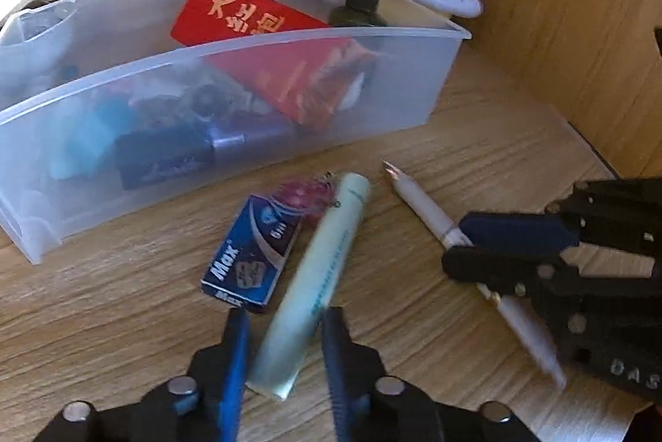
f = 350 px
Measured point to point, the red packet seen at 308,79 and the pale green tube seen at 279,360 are 12 centimeters apart.
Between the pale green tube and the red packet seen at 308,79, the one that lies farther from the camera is the red packet.
